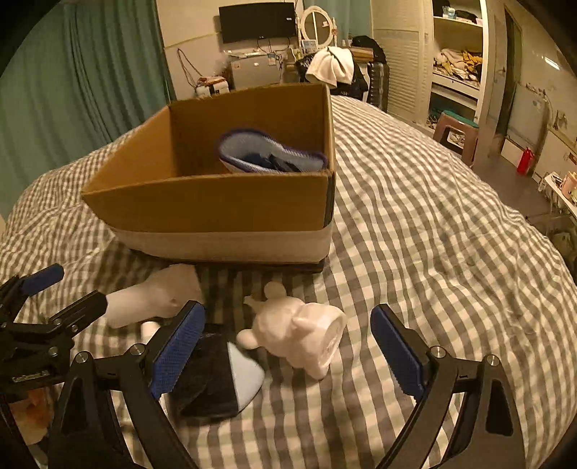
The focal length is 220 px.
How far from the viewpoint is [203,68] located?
5.047ft

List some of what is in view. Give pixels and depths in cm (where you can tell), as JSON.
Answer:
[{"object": "black-and-white packet", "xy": [216, 378], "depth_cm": 12.5}, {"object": "blue-rimmed pouch", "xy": [271, 154], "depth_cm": 11.8}, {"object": "stool", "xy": [454, 134]}]

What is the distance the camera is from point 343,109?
459mm

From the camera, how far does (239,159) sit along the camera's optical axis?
11.5 cm

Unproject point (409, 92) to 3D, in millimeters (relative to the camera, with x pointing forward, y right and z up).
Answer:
(1758, 1331, 1641)

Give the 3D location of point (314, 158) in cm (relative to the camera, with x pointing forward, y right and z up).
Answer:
(12.0, 1.5, 4.8)

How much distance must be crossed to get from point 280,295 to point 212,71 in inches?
91.99

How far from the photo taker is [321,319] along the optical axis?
12.4cm

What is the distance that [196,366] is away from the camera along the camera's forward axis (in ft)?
0.42

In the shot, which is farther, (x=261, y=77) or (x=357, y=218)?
(x=261, y=77)

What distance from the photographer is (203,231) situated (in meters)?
0.15

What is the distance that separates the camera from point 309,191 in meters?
0.12

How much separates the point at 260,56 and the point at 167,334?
2128mm

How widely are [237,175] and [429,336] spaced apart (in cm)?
18.8

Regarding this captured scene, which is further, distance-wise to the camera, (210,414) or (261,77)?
(261,77)

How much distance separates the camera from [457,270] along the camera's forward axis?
0.584 feet

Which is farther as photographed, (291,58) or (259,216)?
(291,58)

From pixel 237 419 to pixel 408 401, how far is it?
12.6cm
